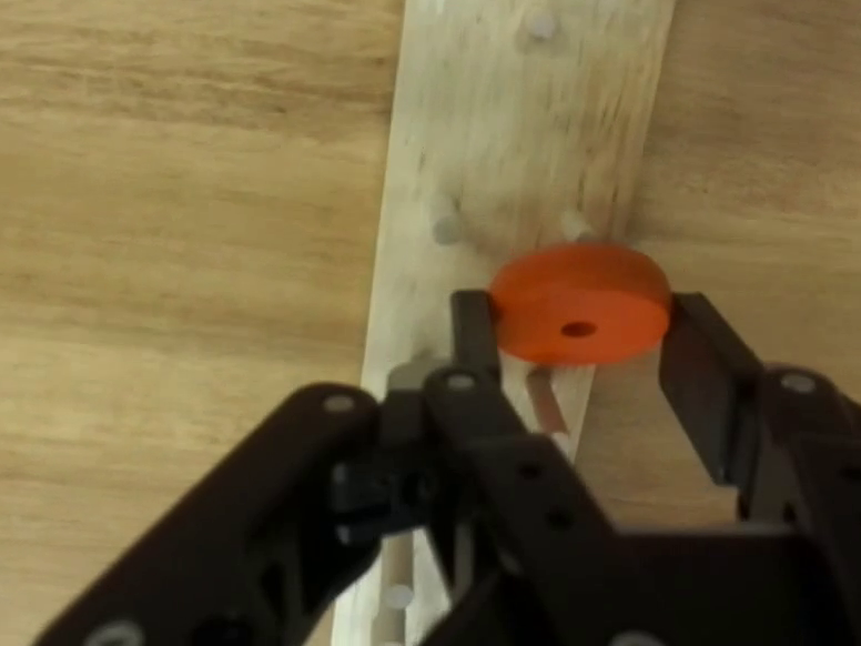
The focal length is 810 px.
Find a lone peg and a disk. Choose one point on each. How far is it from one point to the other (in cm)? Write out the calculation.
Lone peg: pixel (538, 26), depth ≈ 17.5 cm
Disk: pixel (579, 285), depth ≈ 15.5 cm
Difference in the image plane ≈ 5.5 cm
Depth difference = 17.5 - 15.5 = 2.0 cm
Distance = sqrt(difference in the image plane^2 + depth difference^2) = sqrt(5.5^2 + 2.0^2) = 5.9 cm
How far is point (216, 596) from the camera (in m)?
0.083
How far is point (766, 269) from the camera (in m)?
0.196
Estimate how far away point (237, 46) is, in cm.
17.3
